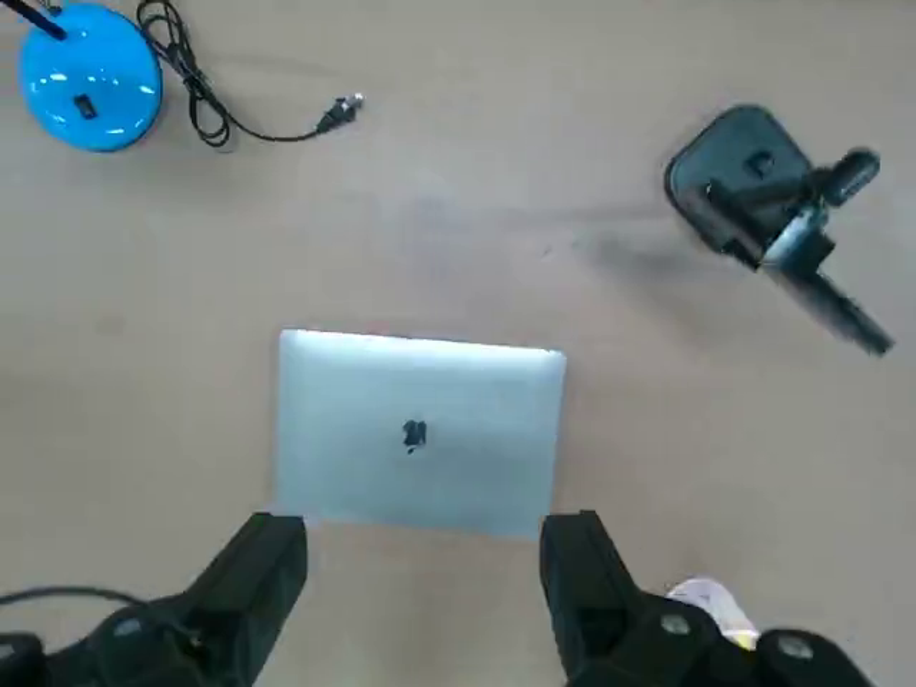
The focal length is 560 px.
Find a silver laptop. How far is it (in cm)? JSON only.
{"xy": [418, 432], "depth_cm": 60.0}
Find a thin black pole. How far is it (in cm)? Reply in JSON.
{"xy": [49, 29], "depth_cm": 51.8}
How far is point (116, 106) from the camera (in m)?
0.553
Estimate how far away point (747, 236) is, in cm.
35.9
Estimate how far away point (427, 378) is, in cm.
59.1
